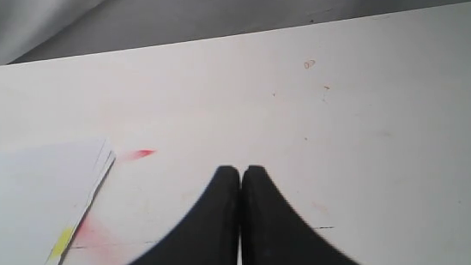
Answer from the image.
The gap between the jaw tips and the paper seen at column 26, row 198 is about 36.9 centimetres.
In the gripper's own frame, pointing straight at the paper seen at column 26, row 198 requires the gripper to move down.
